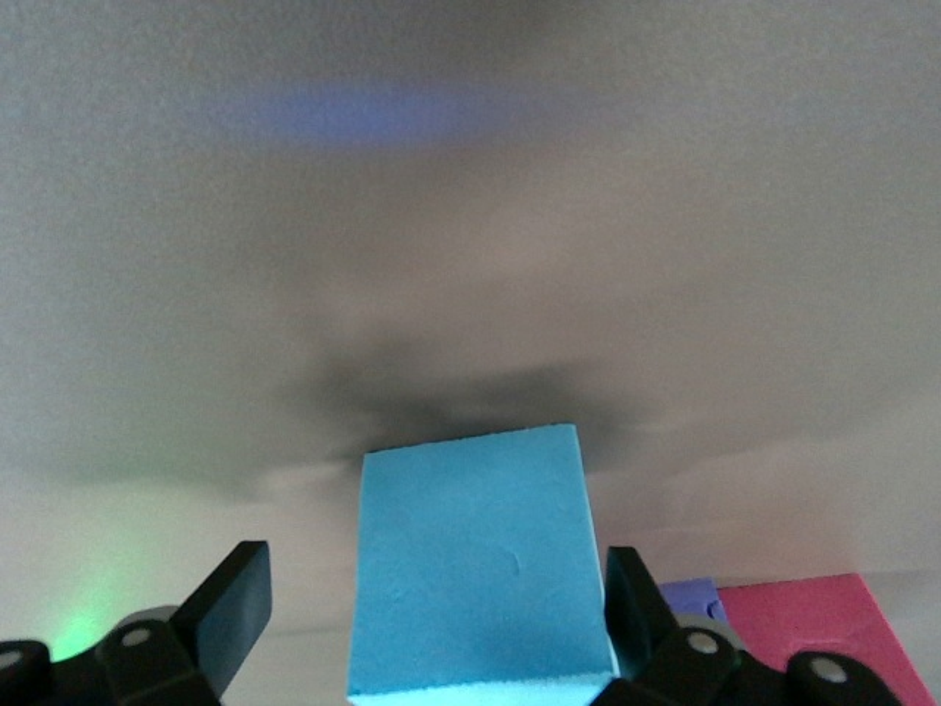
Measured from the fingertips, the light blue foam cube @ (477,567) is 4.0 centimeters away.
